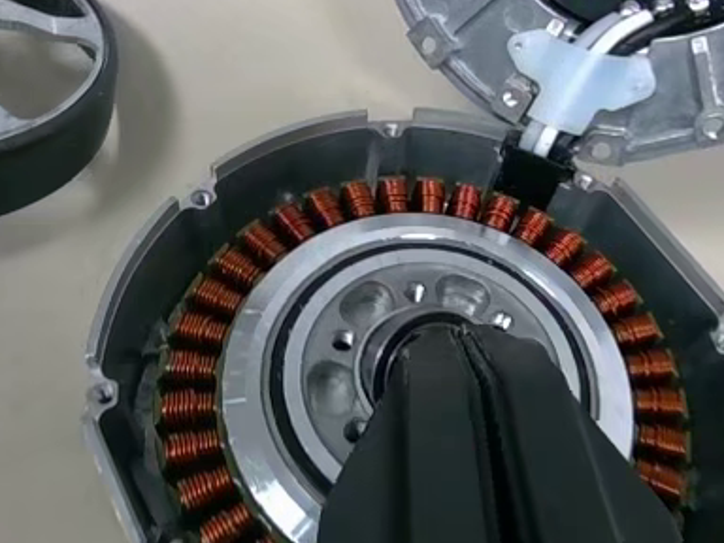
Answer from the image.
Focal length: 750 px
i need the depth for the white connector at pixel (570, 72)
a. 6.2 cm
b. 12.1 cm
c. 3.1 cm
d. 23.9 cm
b.
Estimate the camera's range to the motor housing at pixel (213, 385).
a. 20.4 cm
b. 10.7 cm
b.
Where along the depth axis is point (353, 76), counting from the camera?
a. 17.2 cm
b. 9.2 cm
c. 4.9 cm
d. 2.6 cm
a.
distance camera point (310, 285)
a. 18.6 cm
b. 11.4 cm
b.
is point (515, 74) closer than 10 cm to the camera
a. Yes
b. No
b.
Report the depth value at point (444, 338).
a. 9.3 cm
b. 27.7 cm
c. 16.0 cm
a.
